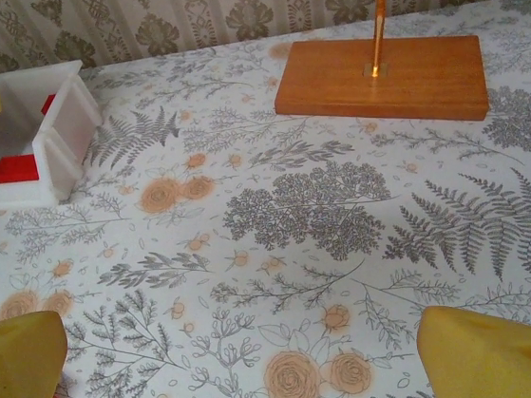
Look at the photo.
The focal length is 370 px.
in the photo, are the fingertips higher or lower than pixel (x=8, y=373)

The fingertips are higher in the photo.

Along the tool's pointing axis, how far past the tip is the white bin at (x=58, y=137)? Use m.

Around 0.310 m forward.

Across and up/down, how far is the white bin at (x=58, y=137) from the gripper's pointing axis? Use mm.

The alignment correction needed for the white bin at (x=58, y=137) in the gripper's frame is 189 mm to the left and 46 mm down.

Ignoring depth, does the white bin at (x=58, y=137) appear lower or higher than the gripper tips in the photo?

In the photo, the white bin at (x=58, y=137) appears higher than the gripper tips.

